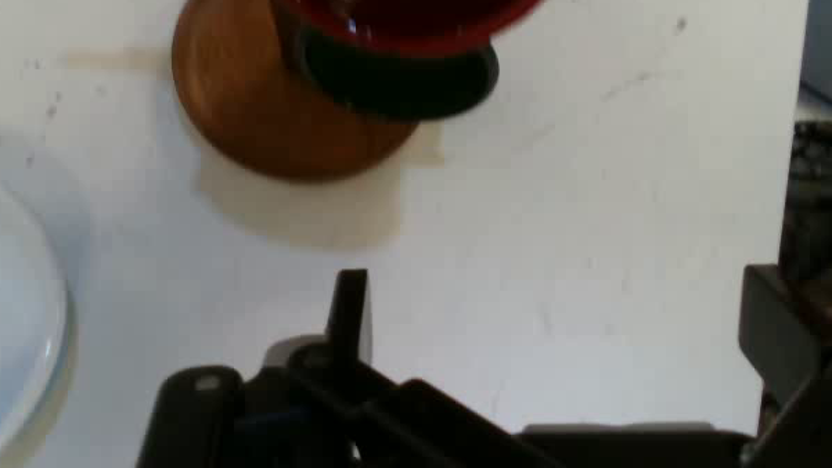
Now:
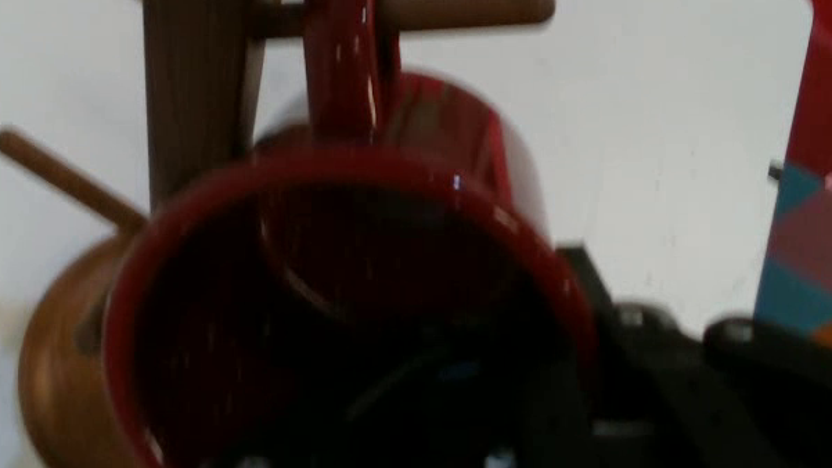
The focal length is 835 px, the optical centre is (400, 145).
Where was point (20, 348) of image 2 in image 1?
[170, 76]
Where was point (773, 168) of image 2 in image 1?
out of view
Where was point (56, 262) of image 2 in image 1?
[177, 6]
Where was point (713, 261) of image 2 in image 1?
out of view
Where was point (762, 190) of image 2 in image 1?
out of view
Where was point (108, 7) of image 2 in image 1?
out of view
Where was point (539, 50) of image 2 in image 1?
out of view
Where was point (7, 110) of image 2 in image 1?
out of view
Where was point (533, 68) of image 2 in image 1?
out of view
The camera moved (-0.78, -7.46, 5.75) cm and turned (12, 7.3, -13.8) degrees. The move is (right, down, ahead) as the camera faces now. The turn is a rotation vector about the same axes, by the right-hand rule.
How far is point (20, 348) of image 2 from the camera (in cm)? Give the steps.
In image 1: (170, 76)
Lens distortion: small
With the camera's turn undone = (170, 76) rotated by (-12, -7.3, 13.8) degrees = (55, 182)
Shift in y = 182 - 348 = -166 px
Pixels from centre = 182 - 145 = 37 px
Depth = (focal length × move down - pixels from centre × move ahead) / shift = (835 × (-7.46) - 37 × 5.75) / (-166) = (-6229.1 - 212.75) / (-166) = -6441.85 / (-166) = 38.8 cm
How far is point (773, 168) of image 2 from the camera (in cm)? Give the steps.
In image 1: out of view, so can't triangulate
Depth ≈ 55.0 cm
